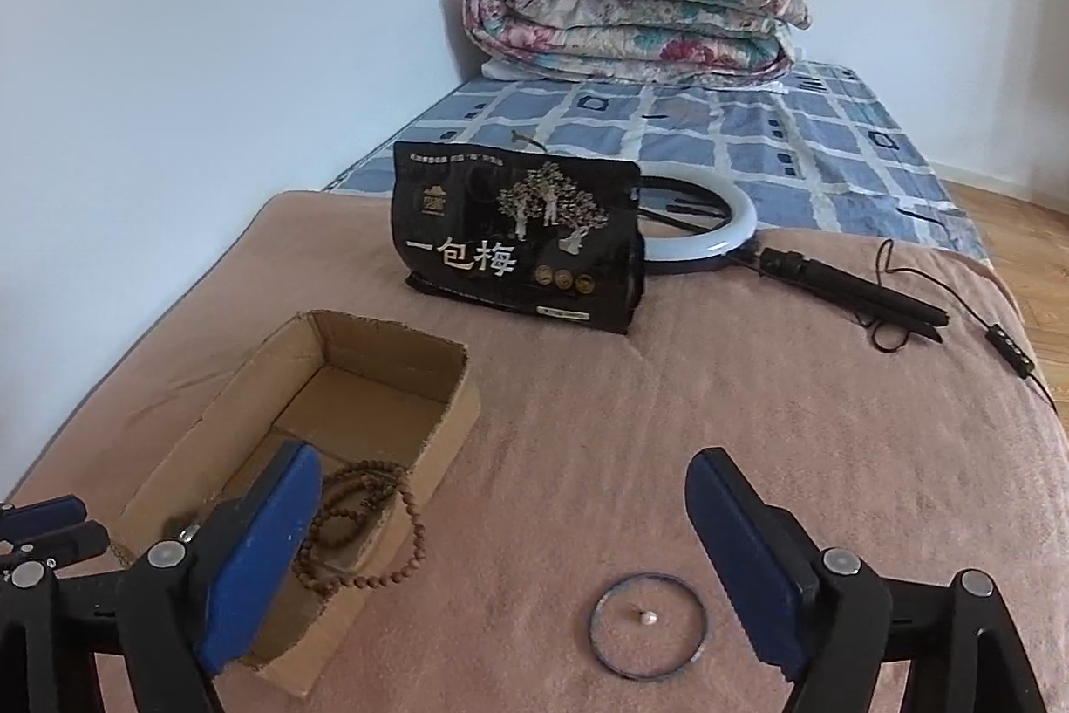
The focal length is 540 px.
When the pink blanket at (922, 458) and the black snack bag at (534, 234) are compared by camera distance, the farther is the black snack bag.
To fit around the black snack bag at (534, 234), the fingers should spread 14 centimetres.
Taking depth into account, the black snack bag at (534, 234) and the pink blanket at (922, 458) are 38 centimetres apart.
